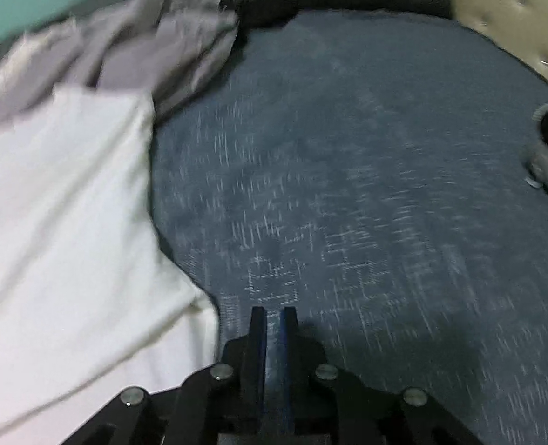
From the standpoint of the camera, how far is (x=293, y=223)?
0.555ft

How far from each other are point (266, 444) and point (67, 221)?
0.639 ft

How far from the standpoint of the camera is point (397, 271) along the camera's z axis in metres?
0.143

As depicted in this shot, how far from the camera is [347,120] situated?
0.763 feet

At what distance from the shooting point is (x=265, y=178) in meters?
0.194

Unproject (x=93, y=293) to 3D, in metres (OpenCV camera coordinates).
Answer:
(-0.106, 0.040, 0.139)

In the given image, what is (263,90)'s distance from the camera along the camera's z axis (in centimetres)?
27.8

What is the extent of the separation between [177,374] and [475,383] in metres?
0.149

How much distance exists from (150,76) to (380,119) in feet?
0.745

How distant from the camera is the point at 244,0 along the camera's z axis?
454 millimetres

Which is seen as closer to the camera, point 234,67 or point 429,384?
point 429,384

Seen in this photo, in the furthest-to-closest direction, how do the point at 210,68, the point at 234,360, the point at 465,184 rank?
the point at 210,68
the point at 465,184
the point at 234,360

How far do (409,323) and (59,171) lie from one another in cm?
27.7

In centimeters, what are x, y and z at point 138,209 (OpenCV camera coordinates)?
(-8.7, -1.0, 16.9)

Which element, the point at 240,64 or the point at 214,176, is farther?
the point at 240,64

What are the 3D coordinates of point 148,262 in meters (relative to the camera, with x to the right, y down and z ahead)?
(-0.069, 0.021, 0.145)

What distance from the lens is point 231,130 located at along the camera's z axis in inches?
9.24

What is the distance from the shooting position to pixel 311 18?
464 millimetres

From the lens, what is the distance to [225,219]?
0.576ft

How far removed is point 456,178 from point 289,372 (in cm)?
18.4

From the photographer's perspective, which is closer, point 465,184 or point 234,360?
point 234,360

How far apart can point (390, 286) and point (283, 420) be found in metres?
0.086

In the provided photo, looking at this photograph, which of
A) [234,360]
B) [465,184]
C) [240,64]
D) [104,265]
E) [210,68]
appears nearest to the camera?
[234,360]
